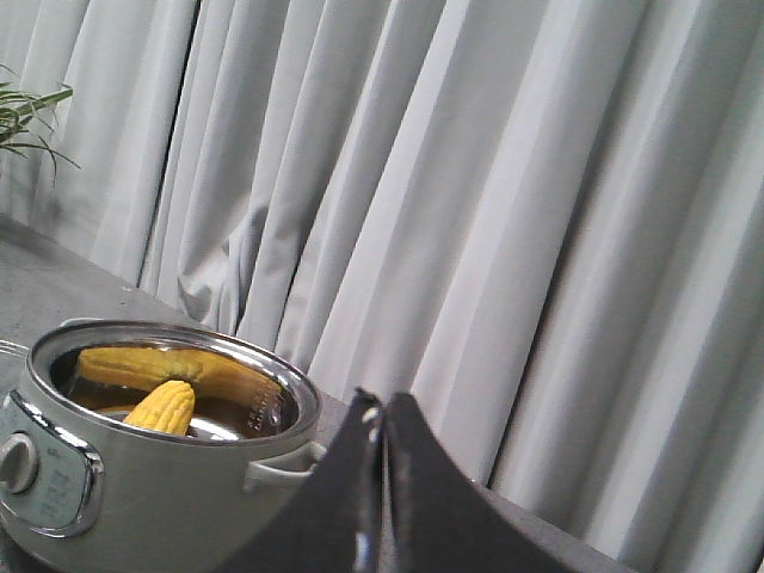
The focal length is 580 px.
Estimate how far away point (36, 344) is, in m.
0.466
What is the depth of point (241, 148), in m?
1.083
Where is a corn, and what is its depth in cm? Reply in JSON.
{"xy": [165, 411], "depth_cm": 51.2}
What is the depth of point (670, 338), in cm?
69.1
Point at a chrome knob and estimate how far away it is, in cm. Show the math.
Position in the image: (19, 460)
Edge pixels: (19, 432), (19, 492)
Size in the image = 492 − 432 = 60 px
True size ≈ 3.9 cm
Distance from the camera = focal length × true size ÷ size in the image = 580 × 3.9 ÷ 60 = 37.7 cm
